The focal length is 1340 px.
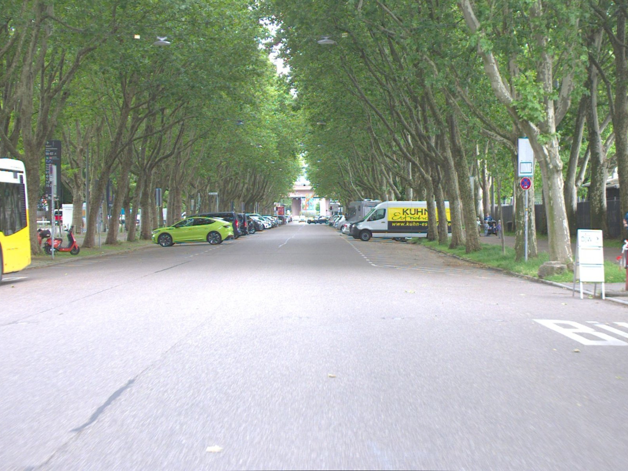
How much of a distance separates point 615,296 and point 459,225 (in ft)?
159

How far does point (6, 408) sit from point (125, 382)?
178 centimetres

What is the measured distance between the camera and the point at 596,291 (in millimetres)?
28720

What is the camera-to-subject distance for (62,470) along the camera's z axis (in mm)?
7988

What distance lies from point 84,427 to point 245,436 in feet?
4.03

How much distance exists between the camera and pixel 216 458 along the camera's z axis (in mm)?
8453

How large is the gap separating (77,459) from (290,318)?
38.7 feet

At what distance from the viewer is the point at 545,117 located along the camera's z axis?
37.8 metres

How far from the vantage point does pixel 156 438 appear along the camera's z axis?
9157 mm

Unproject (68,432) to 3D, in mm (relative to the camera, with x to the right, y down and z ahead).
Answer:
(-1694, 1355, 9327)

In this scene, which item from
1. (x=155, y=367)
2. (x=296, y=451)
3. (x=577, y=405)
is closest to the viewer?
(x=296, y=451)

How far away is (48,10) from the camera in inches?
2062

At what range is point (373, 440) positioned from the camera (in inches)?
359

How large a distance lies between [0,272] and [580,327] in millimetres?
15478

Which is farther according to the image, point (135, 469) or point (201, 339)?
point (201, 339)

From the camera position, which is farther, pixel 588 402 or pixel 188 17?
pixel 188 17

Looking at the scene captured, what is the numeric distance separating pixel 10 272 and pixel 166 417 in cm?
2238

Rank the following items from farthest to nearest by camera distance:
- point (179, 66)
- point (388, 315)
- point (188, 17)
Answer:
point (179, 66)
point (188, 17)
point (388, 315)

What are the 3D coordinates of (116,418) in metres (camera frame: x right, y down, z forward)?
(-1.47, 1.36, 10.05)

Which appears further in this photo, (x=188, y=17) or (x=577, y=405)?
(x=188, y=17)

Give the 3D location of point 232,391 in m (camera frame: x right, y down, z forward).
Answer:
(-0.70, 1.33, 11.59)

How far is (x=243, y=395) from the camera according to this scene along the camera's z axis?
37.1 feet

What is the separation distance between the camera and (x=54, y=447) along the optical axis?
347 inches
